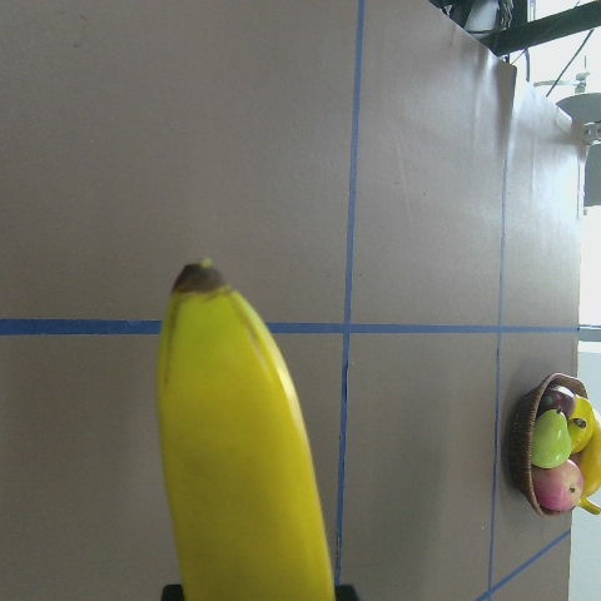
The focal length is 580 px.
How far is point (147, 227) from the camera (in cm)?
42.6
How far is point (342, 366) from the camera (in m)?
0.598
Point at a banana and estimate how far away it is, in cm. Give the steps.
Location: (242, 493)
Opposite edges: (162, 448), (303, 424)
Size in the image = sqrt((303 - 162)**2 + (448 - 424)**2) = 143 px
True size ~ 3.4 cm
Depth = focal length * true size / size in the image = 580 * 3.4 / 143 = 13.8 cm
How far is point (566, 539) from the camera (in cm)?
111.5
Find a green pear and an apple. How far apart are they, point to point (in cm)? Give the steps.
Green pear: pixel (551, 445), depth ~ 87.6 cm
Apple: pixel (560, 485), depth ~ 89.1 cm
Offset across the image ~ 7.0 cm
Depth offset = 89.1 - 87.6 = 1.5 cm
Distance = sqrt(offset across the image**2 + depth offset**2) = sqrt(7.0**2 + 1.5**2) = 7.2 cm
